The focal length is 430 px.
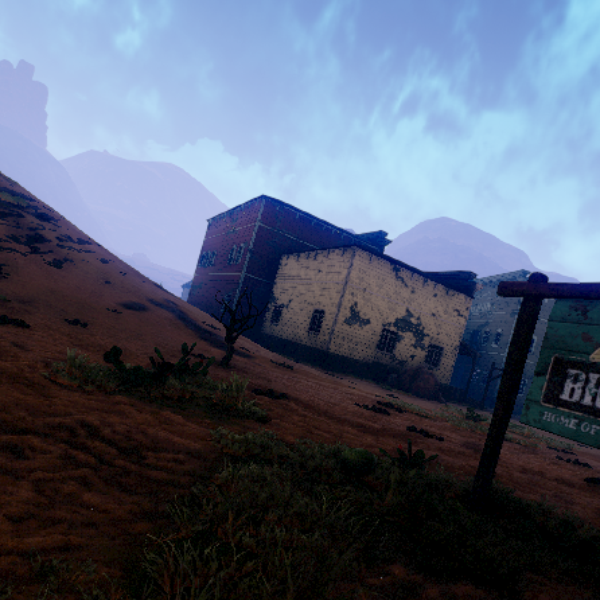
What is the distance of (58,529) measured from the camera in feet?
5.96

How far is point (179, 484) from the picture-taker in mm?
2647

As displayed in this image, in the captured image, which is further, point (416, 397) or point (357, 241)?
point (357, 241)

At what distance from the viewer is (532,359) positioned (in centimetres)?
3783

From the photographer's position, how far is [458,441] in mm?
8269

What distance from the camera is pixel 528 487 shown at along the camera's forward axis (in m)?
5.49

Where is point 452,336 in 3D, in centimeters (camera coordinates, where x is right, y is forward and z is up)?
(1024, 2824, -260)

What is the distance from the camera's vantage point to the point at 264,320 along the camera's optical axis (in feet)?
108

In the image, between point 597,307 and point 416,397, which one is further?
point 416,397

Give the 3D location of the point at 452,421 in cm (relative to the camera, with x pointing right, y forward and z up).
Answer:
(441, 1189, -355)

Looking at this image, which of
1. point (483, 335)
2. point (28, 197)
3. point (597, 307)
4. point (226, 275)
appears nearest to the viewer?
point (597, 307)

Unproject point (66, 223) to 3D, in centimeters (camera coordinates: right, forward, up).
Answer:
(-1066, 2080, 332)

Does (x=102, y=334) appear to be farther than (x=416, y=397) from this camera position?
No

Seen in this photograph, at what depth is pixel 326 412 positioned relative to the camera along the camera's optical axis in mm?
7414

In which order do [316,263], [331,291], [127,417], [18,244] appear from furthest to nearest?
[316,263] → [331,291] → [18,244] → [127,417]

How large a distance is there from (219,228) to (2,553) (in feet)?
142

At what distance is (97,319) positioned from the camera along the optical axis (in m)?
12.1

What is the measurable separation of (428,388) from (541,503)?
19718 mm

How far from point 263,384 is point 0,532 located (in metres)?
7.34

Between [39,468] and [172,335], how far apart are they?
11.2 m

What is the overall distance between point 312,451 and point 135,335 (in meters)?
8.55

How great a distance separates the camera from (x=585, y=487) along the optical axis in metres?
6.67

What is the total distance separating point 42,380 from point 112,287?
1282cm
